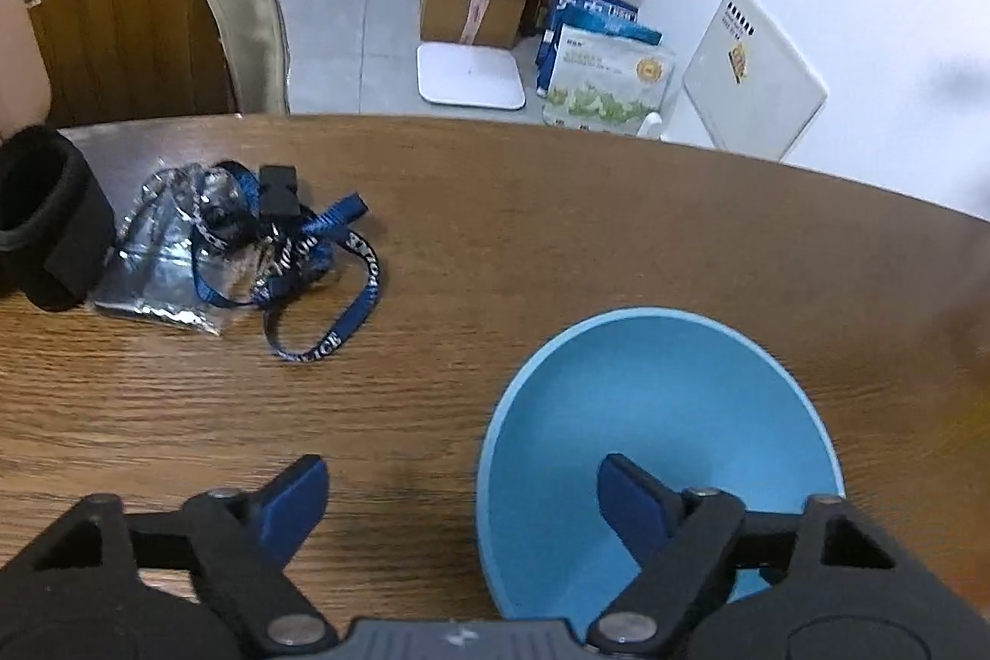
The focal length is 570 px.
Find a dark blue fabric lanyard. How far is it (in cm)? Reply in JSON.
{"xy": [304, 252], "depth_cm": 25.5}
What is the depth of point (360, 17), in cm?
168.6
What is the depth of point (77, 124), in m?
0.404
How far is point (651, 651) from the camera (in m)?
0.056
